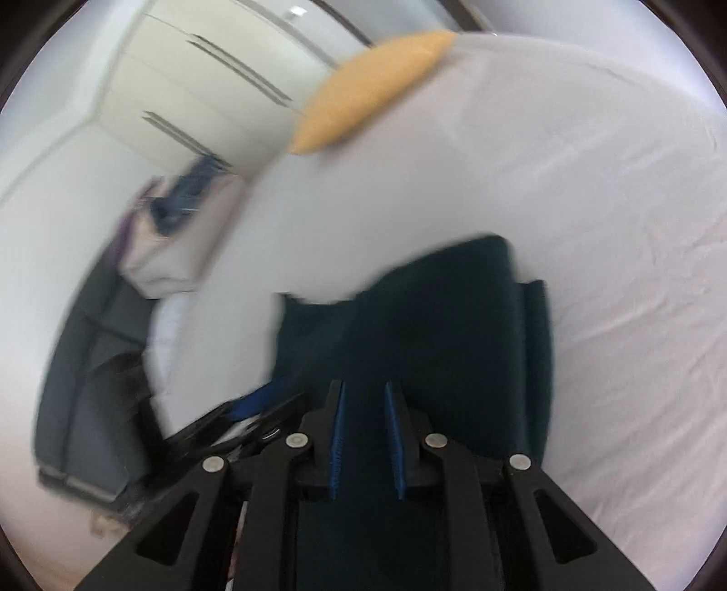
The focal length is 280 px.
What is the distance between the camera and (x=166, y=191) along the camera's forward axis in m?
0.914

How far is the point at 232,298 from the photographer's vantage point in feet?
1.898

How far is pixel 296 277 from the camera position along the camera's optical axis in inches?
14.82

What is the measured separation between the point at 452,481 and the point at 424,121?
44.5cm

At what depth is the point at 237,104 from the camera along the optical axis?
1.443 metres

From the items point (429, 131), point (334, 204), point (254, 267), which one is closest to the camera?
point (429, 131)

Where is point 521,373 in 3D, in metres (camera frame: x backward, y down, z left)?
(-0.102, 0.025, -0.065)

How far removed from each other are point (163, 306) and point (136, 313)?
22.3 centimetres

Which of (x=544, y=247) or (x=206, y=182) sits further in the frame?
(x=206, y=182)

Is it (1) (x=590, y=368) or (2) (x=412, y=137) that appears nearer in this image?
(1) (x=590, y=368)

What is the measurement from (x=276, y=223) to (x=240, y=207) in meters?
0.838

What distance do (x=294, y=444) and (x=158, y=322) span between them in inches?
58.15

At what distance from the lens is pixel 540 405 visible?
0.107 metres

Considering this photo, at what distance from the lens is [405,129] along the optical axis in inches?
14.75

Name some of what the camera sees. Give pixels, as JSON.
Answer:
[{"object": "dark sofa", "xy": [81, 364]}]

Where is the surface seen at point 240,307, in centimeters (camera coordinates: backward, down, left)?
(-50.9, -1.1, 24.5)

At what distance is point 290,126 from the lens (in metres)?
1.671

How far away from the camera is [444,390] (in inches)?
4.53
